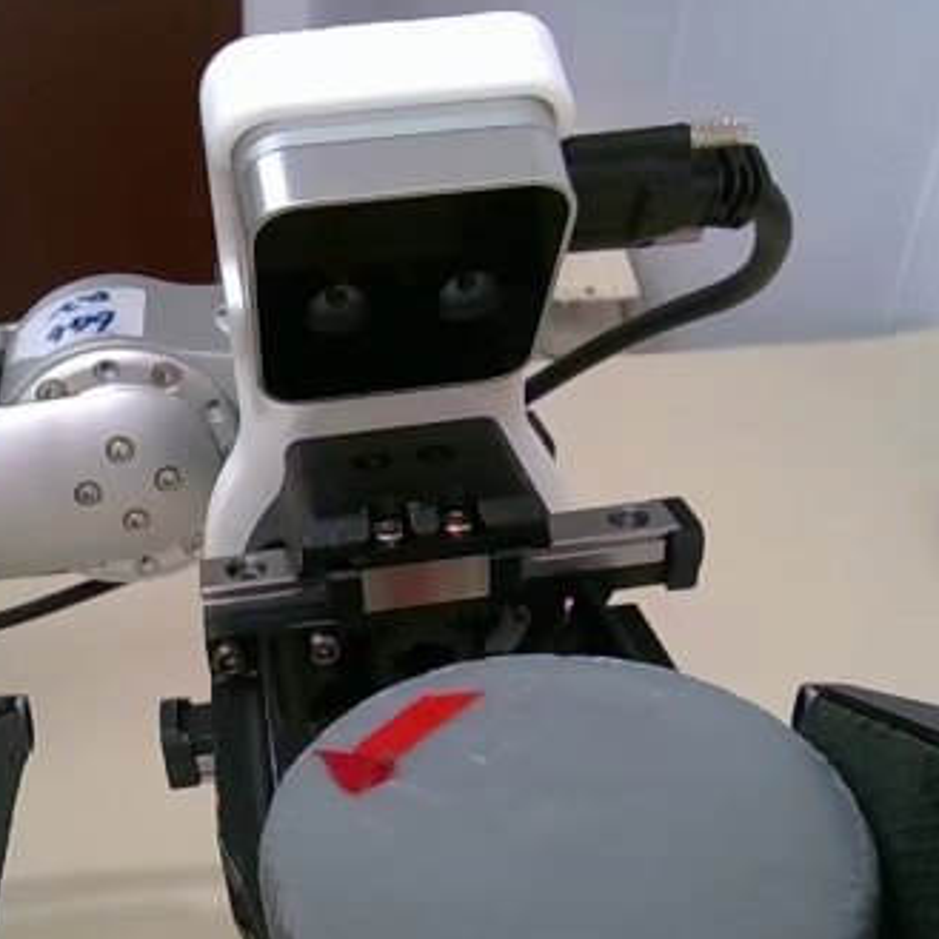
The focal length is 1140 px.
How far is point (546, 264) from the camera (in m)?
0.15
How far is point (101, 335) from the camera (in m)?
0.22
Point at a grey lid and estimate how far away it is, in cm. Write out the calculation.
Location: (592, 920)
Endpoints: (266, 901), (874, 901)
Span in pixels = 874 - 266 = 608 px
Real span ≈ 4.3 cm
Distance = focal length × real span / span in pixels = 1140 × 4.3 / 608 = 8.1 cm
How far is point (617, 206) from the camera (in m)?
0.17
